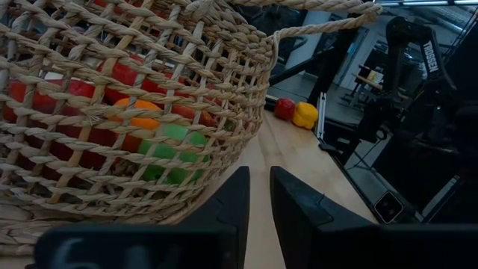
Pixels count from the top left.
Question: Suppose two copies of the basket at [113, 159] slid sideways at the same speed in opposite directions. Which way, left or right, is the one that exits the photo last going?
Answer: Right

Question: If x were measured rightward from the left edge, which of the basket at [113, 159] and the image centre would have the higher x, the centre or the object?
Answer: The centre

